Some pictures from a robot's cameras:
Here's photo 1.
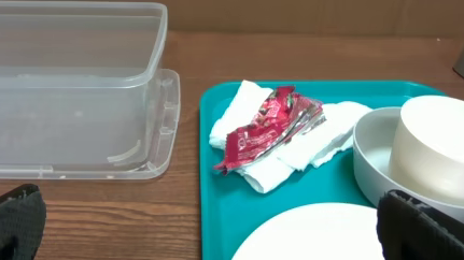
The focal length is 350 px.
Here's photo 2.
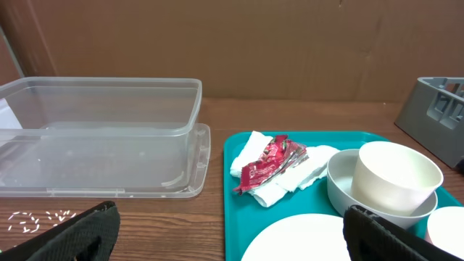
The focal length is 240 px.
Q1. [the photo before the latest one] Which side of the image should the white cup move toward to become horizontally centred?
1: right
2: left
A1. 2: left

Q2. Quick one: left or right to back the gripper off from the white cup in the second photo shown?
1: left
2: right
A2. 1: left

